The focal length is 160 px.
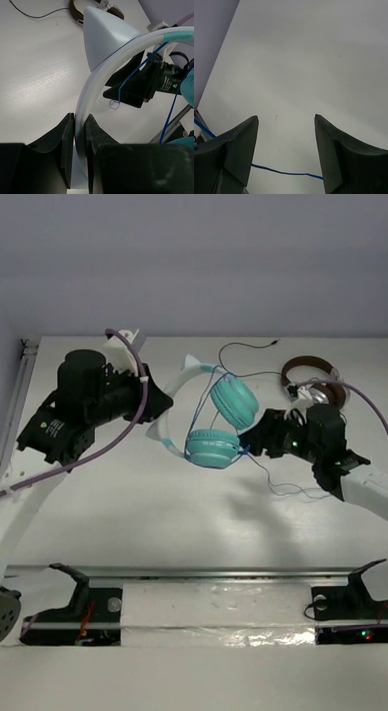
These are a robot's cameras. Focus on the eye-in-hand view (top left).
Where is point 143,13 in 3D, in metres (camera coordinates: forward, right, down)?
(0.746, 0.214, -0.385)

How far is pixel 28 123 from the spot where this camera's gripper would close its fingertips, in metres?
0.299

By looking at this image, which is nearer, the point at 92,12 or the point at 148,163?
the point at 148,163

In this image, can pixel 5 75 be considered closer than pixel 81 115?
No

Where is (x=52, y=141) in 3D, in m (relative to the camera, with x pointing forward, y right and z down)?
(0.081, -0.023, 0.023)

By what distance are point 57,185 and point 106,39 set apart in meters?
0.097

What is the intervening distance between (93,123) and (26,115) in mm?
337

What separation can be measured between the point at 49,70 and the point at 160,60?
30.6 cm

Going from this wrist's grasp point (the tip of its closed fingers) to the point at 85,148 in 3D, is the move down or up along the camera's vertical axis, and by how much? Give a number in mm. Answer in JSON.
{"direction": "down", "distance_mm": 22}

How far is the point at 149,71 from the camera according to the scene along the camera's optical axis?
29.8 cm

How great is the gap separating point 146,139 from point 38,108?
384mm

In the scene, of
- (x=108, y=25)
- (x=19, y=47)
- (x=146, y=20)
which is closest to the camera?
(x=108, y=25)

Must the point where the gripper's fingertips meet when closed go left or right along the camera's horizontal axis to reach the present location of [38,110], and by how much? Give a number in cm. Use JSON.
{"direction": "left", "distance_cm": 14.2}

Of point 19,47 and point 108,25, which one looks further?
point 19,47

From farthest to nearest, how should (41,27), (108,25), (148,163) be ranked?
(41,27) → (108,25) → (148,163)

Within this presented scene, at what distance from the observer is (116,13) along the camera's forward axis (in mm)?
556

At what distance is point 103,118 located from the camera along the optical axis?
50.8 centimetres

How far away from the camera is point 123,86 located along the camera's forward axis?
0.321 meters

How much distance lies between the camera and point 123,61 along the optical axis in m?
0.117

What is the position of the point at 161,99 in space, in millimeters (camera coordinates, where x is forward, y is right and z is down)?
(662, 263, 9)

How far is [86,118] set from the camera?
0.122m

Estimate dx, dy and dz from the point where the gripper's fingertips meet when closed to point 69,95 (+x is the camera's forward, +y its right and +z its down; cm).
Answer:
(32.2, -6.7, -2.3)

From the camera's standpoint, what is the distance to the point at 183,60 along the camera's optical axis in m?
0.736

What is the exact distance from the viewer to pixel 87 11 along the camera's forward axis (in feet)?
0.412

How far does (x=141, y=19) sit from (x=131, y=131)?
1.673 ft

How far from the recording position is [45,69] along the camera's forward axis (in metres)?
0.454

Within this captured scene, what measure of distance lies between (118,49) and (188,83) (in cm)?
8.3
